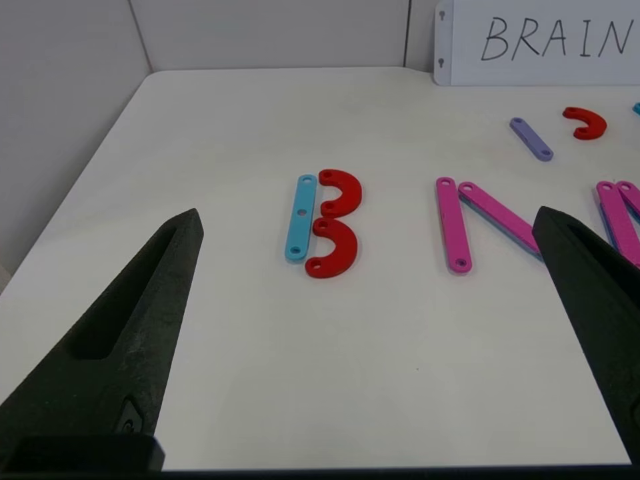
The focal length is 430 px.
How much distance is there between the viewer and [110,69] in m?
0.569

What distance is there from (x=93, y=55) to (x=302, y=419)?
0.499 metres

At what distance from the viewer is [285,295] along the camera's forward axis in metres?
0.362

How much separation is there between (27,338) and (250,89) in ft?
1.375

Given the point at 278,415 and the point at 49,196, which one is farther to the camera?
the point at 49,196

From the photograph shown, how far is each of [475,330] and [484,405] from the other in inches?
2.33

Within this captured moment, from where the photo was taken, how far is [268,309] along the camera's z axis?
1.157 feet

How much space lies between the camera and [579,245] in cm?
9.7

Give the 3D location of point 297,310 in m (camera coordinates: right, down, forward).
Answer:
(-0.018, 0.057, 0.351)

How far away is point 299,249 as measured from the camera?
38.4 centimetres

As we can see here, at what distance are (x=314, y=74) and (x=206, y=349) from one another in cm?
45.6

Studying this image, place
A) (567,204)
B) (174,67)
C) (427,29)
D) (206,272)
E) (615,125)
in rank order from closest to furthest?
(206,272) → (567,204) → (615,125) → (427,29) → (174,67)

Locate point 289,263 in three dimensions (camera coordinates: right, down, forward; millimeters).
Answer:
(-26, 20, 386)

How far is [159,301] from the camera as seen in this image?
91 mm

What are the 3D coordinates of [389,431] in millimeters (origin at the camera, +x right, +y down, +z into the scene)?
(46, 126, 281)

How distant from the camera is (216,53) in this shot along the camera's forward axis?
65.1 centimetres

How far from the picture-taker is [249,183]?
46.8cm

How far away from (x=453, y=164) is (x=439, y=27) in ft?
0.790

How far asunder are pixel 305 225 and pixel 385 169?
0.412ft

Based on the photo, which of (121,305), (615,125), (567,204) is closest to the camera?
(121,305)

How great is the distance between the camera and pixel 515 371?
0.302 meters

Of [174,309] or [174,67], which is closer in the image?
[174,309]

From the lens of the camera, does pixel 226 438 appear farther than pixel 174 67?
No
